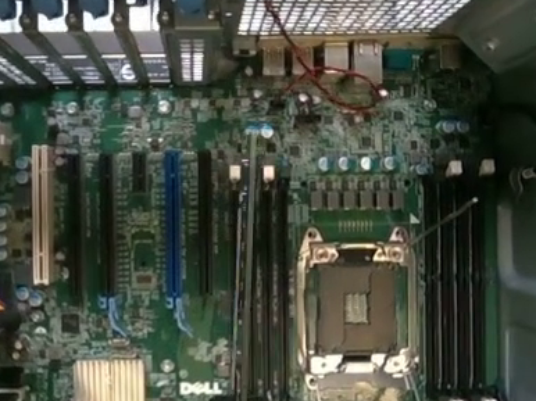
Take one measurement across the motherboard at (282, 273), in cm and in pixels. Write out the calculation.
Real size ~ 30.8 cm
Edges: (12, 284), (493, 265)
Size in pixels = sqrt((493 - 12)**2 + (284 - 265)**2) = 481 px
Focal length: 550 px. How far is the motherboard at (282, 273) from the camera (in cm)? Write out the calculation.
Depth = focal length * real size / size in pixels = 550 * 30.8 / 481 = 35.2 cm
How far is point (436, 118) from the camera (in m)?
0.351
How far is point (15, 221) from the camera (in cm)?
34.8
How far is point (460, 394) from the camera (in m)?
0.337
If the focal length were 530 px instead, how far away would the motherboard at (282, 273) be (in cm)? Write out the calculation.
Depth = focal length * real size / size in pixels = 530 * 30.8 / 481 = 33.9 cm
